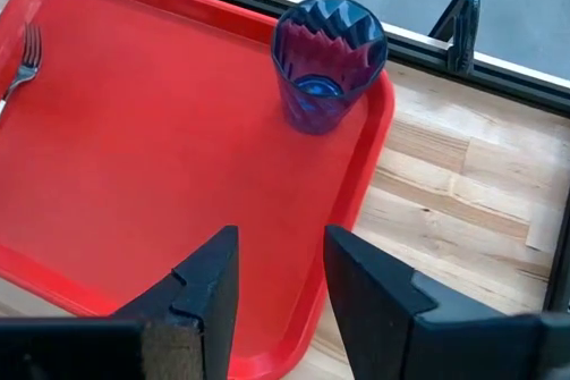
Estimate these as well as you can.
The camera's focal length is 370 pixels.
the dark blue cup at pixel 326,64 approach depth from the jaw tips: 280 mm
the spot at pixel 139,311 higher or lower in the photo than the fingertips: lower
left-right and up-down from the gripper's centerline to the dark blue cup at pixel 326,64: right: 64 mm, then up: 33 mm
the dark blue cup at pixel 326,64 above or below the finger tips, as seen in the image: above
